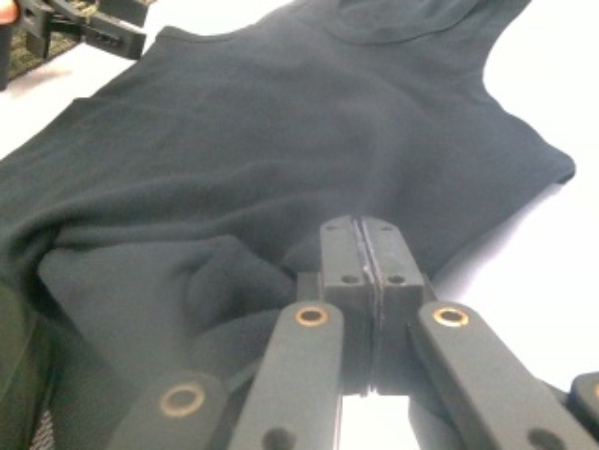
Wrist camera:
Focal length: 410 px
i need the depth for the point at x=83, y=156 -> The point at x=83, y=156 is at a depth of 12.2 inches.
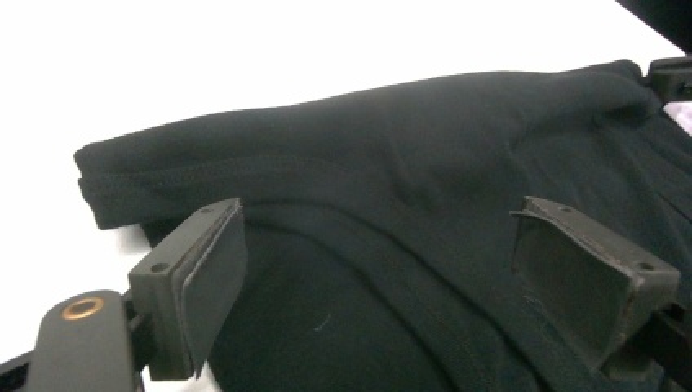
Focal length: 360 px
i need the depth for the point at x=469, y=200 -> The point at x=469, y=200 is at a depth of 7.8 inches.
